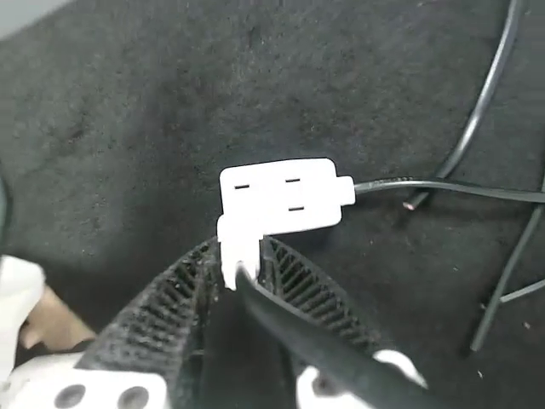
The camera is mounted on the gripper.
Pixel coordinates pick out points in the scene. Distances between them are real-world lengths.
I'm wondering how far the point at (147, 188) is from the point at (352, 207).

0.098 m

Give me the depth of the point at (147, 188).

0.186 m

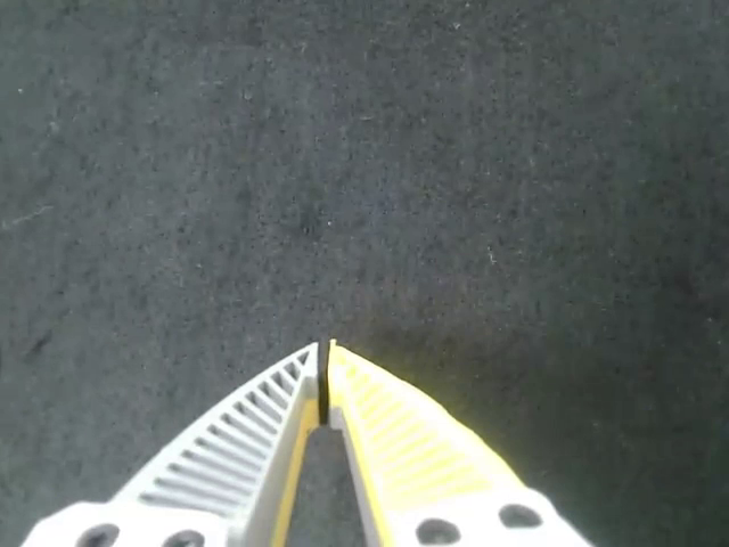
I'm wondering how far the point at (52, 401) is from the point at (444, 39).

0.157 m

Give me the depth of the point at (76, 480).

0.143 m

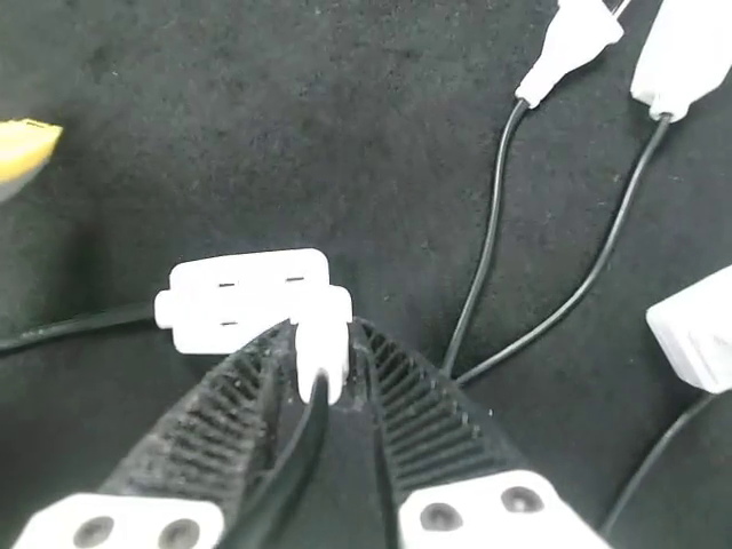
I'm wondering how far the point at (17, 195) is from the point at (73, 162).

0.022 m

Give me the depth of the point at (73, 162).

0.181 m

